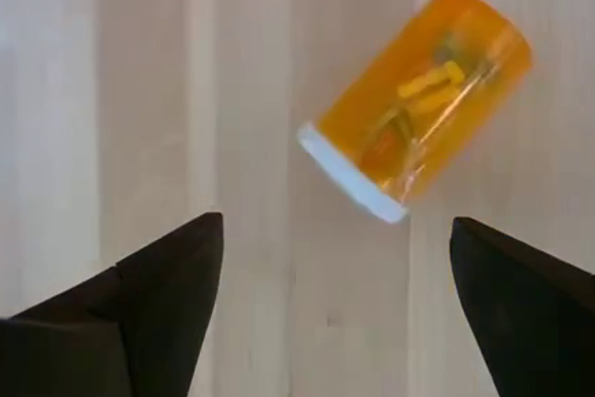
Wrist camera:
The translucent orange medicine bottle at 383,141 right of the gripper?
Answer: Yep.
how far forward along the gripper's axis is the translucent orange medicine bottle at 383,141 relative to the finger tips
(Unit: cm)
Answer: The forward offset of the translucent orange medicine bottle at 383,141 from the gripper's fingertips along the gripper's axis is 3.2 centimetres.
